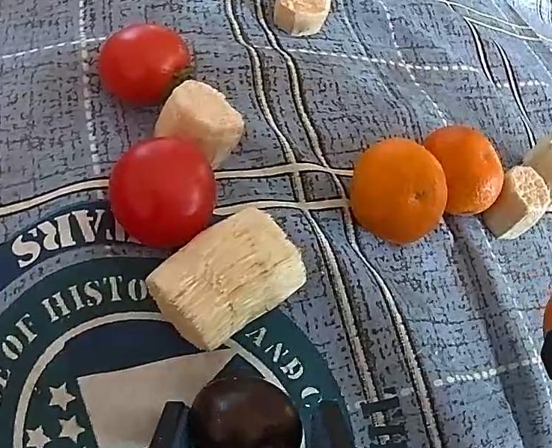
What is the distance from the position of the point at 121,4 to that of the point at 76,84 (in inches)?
2.16

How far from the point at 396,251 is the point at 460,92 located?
0.391 ft

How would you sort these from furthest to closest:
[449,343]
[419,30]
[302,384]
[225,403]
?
[419,30] > [449,343] > [302,384] > [225,403]

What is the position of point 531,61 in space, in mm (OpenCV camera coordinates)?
(187, -126, 289)

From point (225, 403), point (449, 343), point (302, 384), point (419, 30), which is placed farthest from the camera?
point (419, 30)

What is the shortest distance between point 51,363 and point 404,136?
16.1cm

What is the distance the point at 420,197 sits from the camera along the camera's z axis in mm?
148

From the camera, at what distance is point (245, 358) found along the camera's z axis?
0.434ft

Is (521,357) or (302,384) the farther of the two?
(521,357)

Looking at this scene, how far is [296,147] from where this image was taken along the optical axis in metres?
0.173

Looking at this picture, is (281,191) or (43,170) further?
(281,191)

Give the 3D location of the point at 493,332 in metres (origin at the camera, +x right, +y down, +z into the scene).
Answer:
(0.086, 0.040, 0.163)

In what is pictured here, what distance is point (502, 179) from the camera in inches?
6.73

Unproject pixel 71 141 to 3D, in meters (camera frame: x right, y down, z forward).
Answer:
(-0.071, -0.031, 0.150)

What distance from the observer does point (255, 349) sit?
0.441 ft

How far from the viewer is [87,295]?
12.6 centimetres

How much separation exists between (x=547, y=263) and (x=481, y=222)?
0.043 m

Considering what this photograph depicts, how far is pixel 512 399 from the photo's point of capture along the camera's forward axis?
15.2 centimetres

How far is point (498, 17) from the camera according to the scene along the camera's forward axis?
0.310 m

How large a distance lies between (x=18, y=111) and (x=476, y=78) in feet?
0.741

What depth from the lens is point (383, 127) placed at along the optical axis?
192mm

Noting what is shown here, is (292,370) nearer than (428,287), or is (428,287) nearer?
(292,370)

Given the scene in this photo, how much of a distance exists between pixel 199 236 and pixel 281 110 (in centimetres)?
8.0
